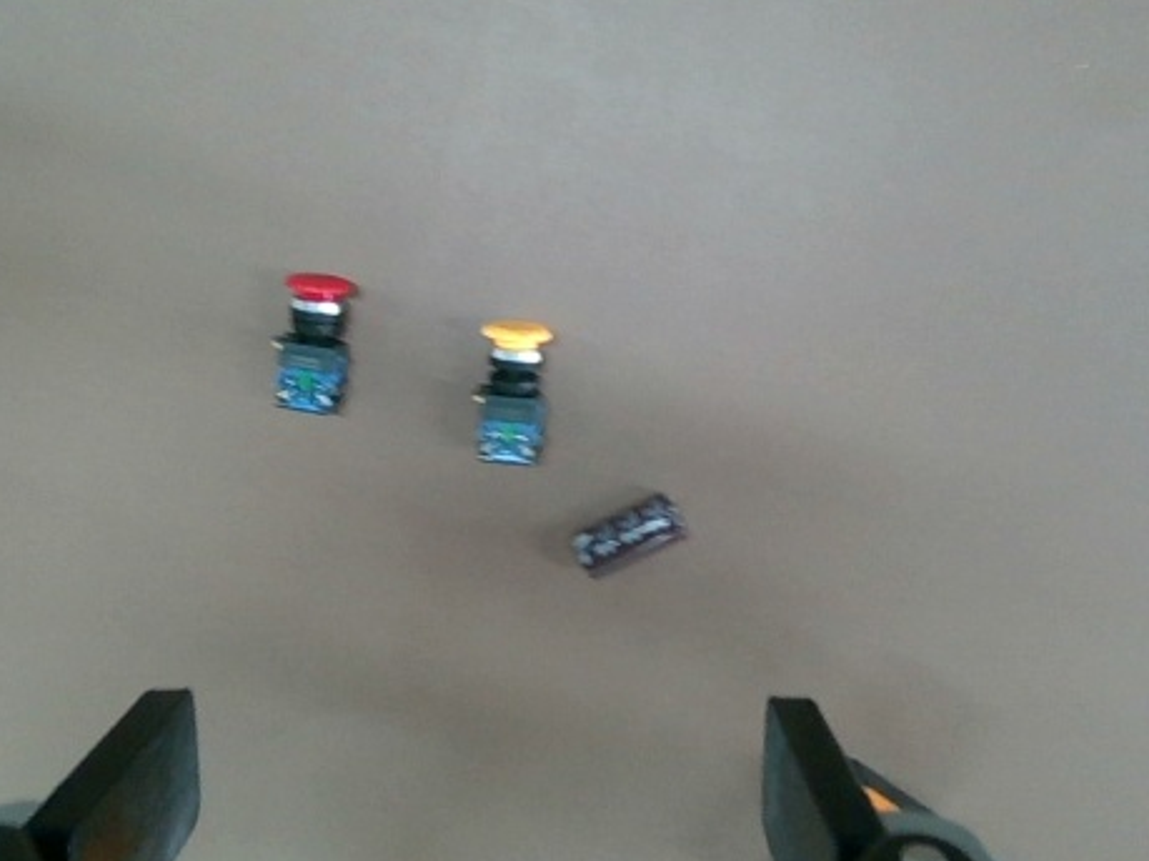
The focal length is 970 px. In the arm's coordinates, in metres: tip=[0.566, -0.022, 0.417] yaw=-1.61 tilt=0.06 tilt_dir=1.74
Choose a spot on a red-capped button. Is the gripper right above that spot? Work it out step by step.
Red-capped button: at (316, 289)
Where the gripper would land: (572, 379)
Error right in the picture ≈ -0.144 m
Error up in the picture ≈ 0.056 m
Picture right, in the arm's axes = (cos(yaw), sin(yaw)) = (cos(-1.61), sin(-1.61)) = (-0.039, -0.999)
Picture up, in the arm's axes = (-sin(yaw), cos(yaw)) = (0.999, -0.039)
Move = error right * picture right + error up * picture up = -0.144 * (-0.039, -0.999) + 0.056 * (0.999, -0.039) = (0.062, 0.142) m
New position = tip + move = (0.566, -0.022) + (0.062, 0.142) = (0.628, 0.120) m
Distance to move = sqrt(0.062^2 + 0.142^2) = 0.155 m
Lined up (within 0.02 m)? 0.155 >= 0.02, so no
